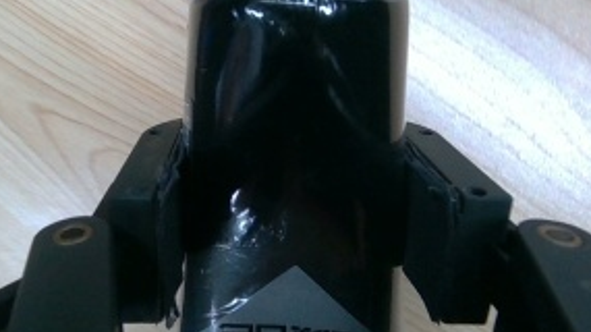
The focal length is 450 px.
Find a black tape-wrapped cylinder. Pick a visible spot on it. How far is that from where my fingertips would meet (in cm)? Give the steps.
Where the fingertips would meet: at (283, 154), depth ~ 11.2 cm
Black tape-wrapped cylinder: at (295, 92), depth ~ 7.5 cm
Ahead = object depth - fingertip depth = 7.5 - 11.2 = -3.7 cm
Right of the fingertips ~ -0.1 cm
Down from the fingertips ~ -1.2 cm
Distance = sqrt(ahead**2 + right**2 + down**2) = sqrt((-3.7)**2 + (-0.1)**2 + (-1.2)**2) = 3.9 cm
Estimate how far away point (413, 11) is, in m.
0.149
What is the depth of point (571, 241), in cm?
6.5
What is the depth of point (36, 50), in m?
0.175
